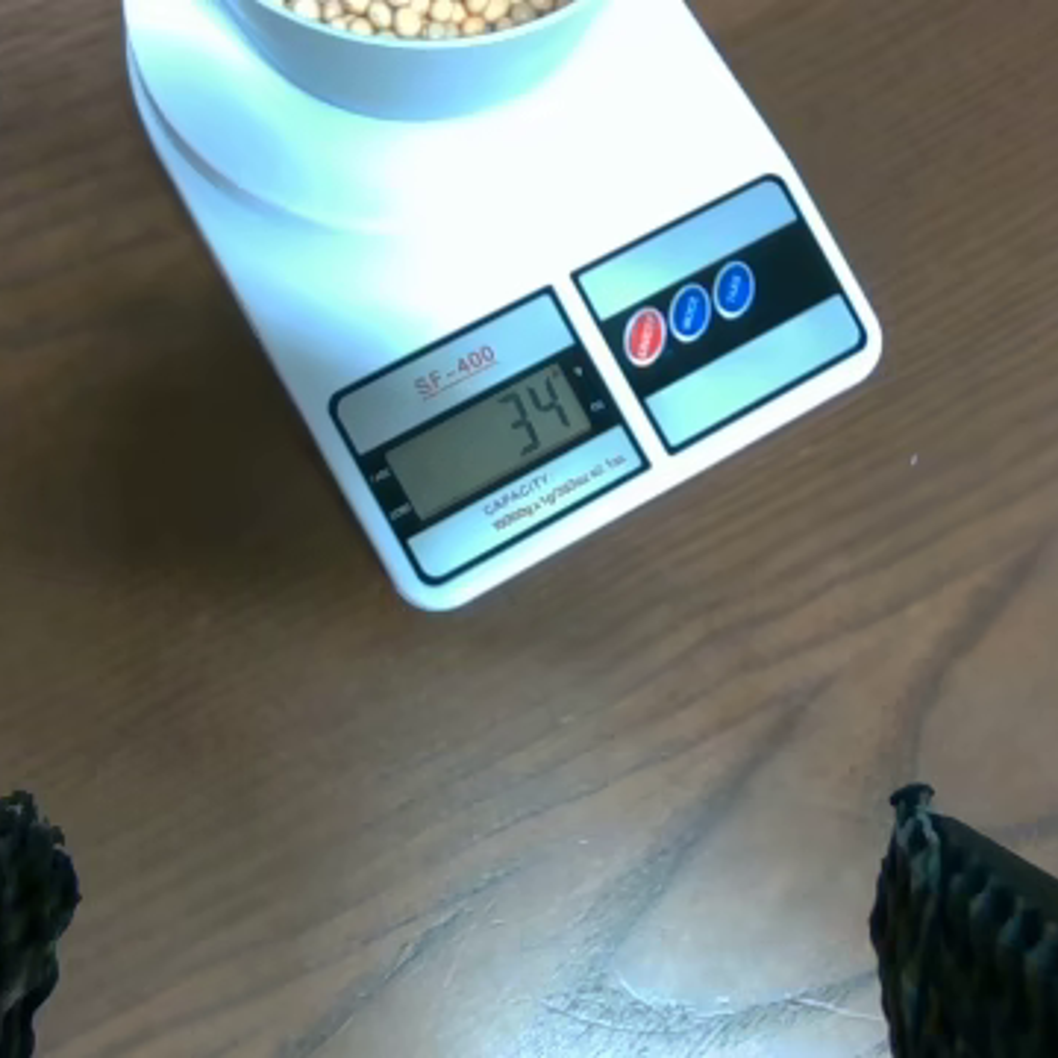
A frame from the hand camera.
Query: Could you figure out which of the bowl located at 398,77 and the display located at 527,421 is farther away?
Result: The display is further away.
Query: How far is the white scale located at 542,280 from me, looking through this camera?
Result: Estimated at 0.252 m.
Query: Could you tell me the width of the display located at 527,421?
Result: 0.020 m or so.
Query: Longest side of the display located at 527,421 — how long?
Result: It measures roughly 0.051 m.
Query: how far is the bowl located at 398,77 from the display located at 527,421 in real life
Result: My estimate is 0.087 m.
